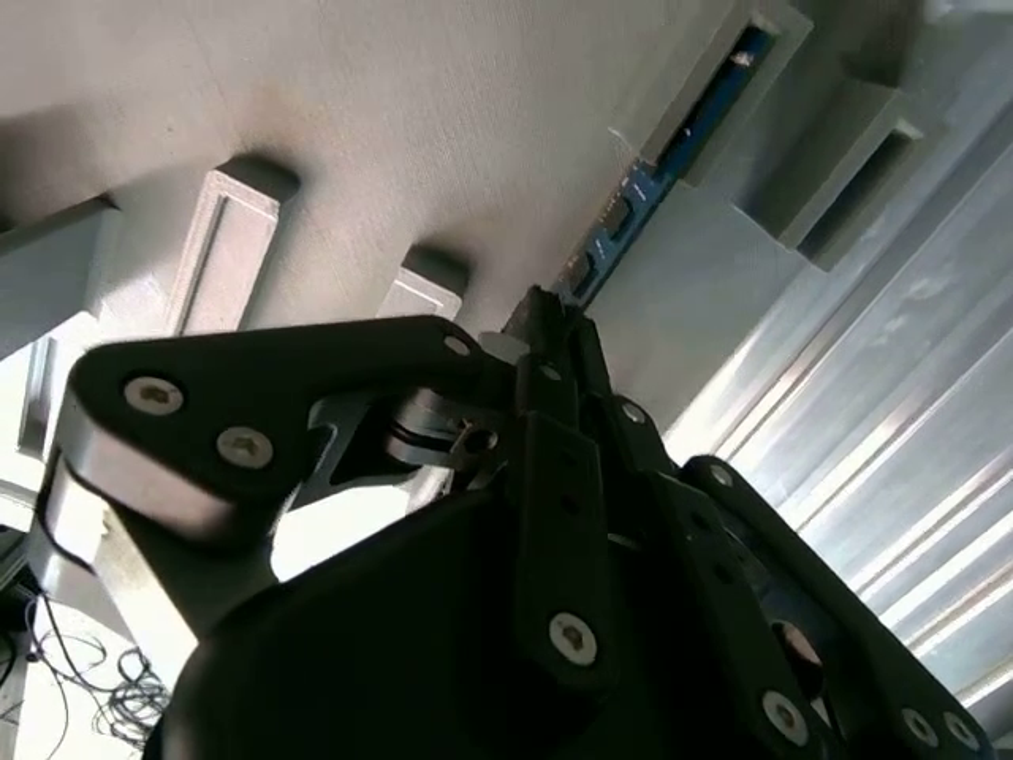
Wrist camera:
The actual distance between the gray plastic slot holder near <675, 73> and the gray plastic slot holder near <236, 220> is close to 10.3 centimetres.
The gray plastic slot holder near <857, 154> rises 2.7 centimetres from the work surface.
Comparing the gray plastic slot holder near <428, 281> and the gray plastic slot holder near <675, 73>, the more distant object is the gray plastic slot holder near <428, 281>.
